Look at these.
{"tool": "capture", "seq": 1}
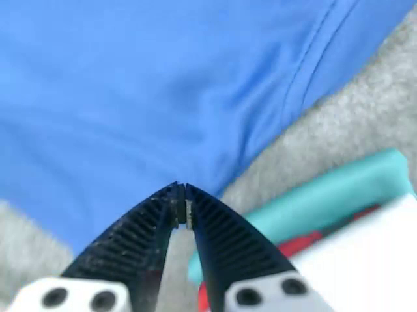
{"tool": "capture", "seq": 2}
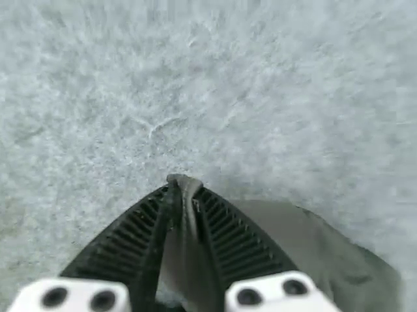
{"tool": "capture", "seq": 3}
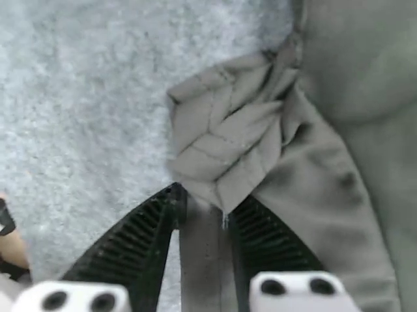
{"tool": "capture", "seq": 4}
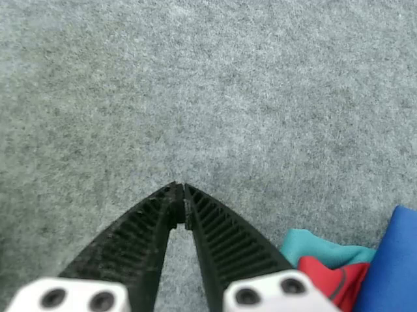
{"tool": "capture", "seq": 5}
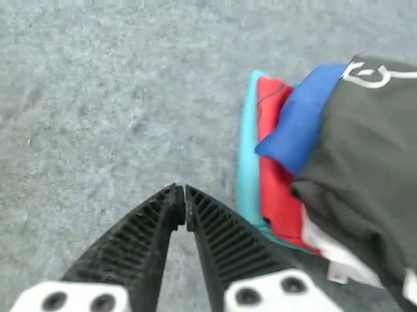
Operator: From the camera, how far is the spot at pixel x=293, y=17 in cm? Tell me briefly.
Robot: It's 32.0 cm away.
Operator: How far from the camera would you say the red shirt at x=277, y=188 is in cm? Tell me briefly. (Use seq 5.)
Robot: 20.4 cm.
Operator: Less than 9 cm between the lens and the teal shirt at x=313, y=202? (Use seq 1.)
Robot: no
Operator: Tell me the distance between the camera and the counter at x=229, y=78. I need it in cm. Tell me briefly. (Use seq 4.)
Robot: That's 19.3 cm.
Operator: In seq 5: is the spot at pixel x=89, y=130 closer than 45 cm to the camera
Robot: yes
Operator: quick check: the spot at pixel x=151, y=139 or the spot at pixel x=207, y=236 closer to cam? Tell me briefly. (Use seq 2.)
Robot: It's the spot at pixel x=207, y=236.
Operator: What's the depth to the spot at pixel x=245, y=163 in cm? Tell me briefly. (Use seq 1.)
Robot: I'd say 16.8 cm.
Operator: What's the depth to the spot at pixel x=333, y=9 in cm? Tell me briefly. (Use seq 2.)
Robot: About 15.5 cm.
